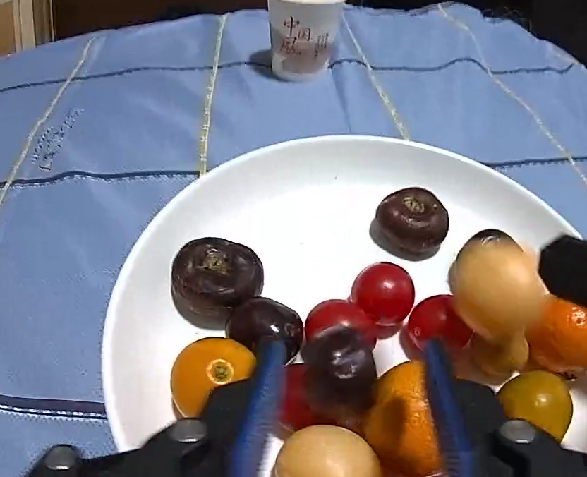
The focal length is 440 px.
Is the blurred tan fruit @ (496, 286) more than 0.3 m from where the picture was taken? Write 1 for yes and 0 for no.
0
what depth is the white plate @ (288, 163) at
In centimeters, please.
24.8 cm
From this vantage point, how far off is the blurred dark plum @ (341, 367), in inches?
5.5 in
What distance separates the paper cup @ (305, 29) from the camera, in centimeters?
33.7 cm
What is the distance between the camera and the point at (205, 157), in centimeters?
30.1 cm
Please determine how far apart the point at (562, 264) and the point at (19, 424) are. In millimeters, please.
232 mm
